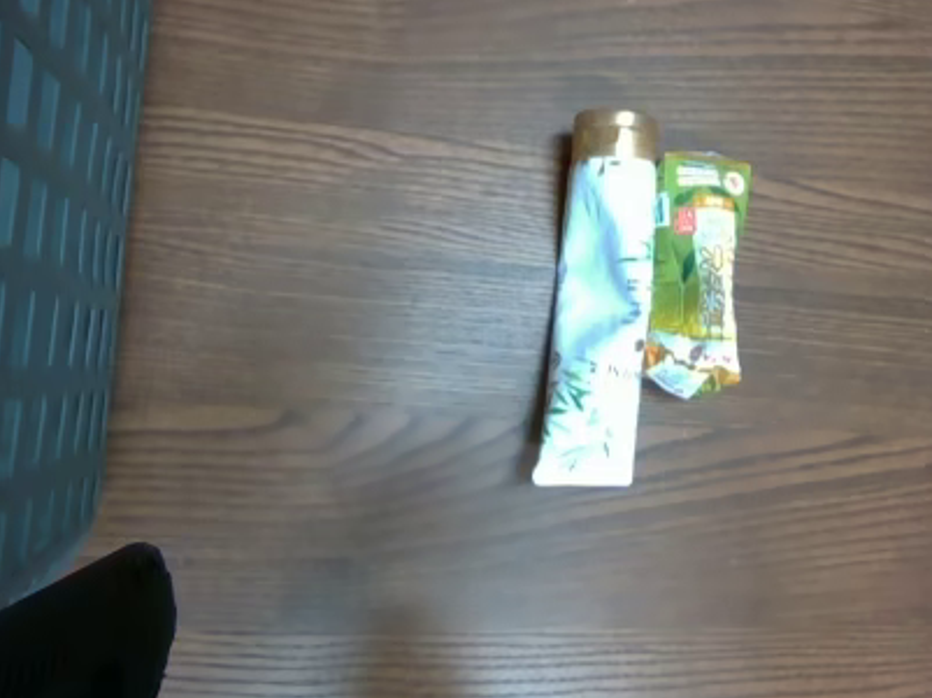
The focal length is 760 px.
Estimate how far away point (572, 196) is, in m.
0.433
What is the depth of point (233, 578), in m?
0.405
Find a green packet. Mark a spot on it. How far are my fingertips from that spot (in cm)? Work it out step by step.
Where the fingertips would meet: at (549, 588), depth ~ 9.5 cm
Green packet: at (700, 180), depth ~ 43.2 cm
Forward = object depth - fingertip depth = 43.2 - 9.5 = 33.7 cm
Right of the fingertips ~ 8.3 cm
Down from the fingertips ~ -11.4 cm
Straight-line distance = sqrt(forward**2 + right**2 + down**2) = sqrt(33.7**2 + 8.3**2 + (-11.4)**2) = 36.5 cm
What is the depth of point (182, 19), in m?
0.419
